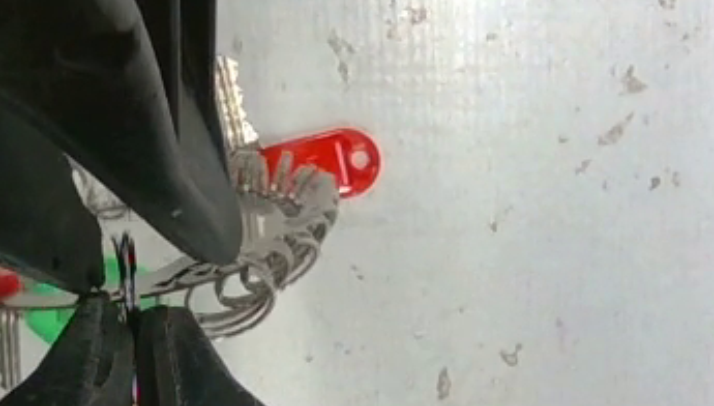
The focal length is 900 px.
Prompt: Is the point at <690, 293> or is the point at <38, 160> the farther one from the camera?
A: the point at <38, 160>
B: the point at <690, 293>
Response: B: the point at <690, 293>

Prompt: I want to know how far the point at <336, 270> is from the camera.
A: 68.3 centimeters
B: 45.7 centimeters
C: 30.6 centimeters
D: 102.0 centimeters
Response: C: 30.6 centimeters

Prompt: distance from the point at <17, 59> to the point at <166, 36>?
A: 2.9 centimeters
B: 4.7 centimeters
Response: B: 4.7 centimeters

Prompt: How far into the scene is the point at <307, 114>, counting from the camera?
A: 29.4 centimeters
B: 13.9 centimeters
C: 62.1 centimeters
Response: A: 29.4 centimeters

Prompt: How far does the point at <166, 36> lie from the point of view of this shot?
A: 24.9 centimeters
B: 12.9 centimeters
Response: B: 12.9 centimeters

